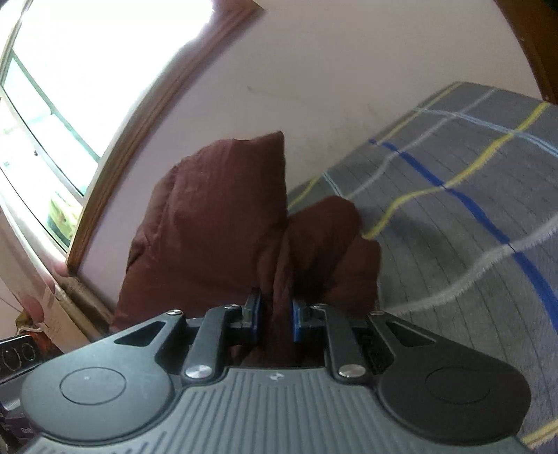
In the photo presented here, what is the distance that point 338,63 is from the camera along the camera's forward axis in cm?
41.0

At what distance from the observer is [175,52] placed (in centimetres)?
42.6

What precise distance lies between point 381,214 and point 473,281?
0.125 meters

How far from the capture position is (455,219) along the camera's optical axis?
0.155 m

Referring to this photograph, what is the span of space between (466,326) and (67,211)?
1390mm

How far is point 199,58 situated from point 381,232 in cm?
49.2

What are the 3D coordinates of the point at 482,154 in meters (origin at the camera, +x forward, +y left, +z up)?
(0.171, -0.180, 0.072)

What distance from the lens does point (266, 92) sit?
46.2 centimetres

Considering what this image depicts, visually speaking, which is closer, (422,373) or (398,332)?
(422,373)

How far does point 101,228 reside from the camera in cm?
69.9

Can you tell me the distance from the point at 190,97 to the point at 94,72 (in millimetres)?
430

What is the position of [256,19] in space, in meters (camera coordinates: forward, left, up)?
(0.380, 0.046, 0.425)

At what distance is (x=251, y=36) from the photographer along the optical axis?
402mm

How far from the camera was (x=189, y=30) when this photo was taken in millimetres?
433

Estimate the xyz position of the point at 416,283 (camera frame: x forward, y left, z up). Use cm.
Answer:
(14.7, -8.7, -3.1)

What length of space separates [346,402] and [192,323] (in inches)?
2.35

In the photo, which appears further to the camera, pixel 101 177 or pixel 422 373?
pixel 101 177

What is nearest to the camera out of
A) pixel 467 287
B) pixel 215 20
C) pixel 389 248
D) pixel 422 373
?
pixel 422 373

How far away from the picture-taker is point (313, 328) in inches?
3.46

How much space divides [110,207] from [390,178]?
2.419ft

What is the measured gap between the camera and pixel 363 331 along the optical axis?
8.1 centimetres

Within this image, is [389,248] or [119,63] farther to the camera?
[119,63]

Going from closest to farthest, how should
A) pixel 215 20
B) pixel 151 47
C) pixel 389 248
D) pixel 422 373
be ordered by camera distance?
1. pixel 422 373
2. pixel 389 248
3. pixel 215 20
4. pixel 151 47
